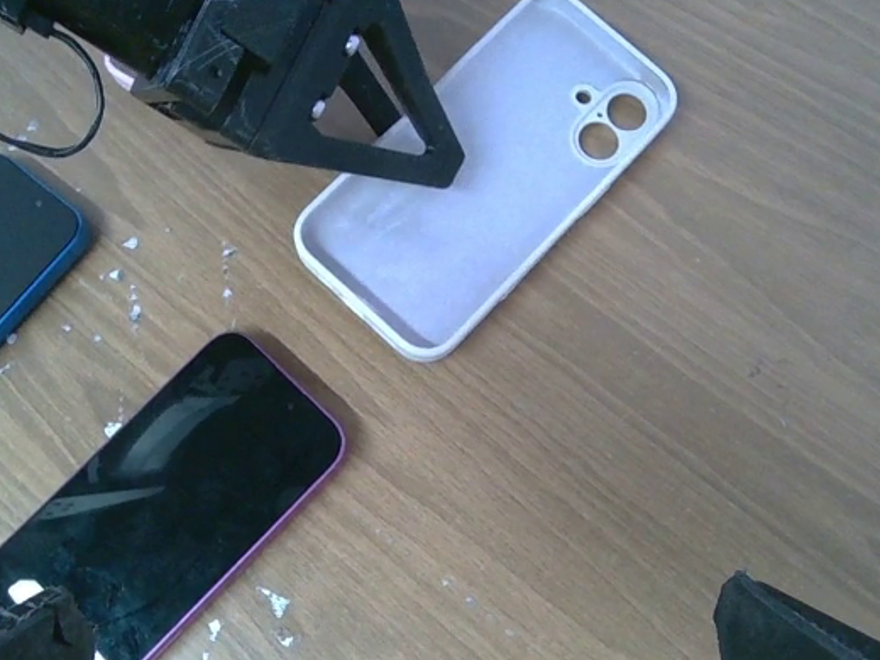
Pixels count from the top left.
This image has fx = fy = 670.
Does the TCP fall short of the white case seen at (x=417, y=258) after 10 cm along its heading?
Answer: yes
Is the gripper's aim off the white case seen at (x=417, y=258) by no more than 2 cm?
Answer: yes
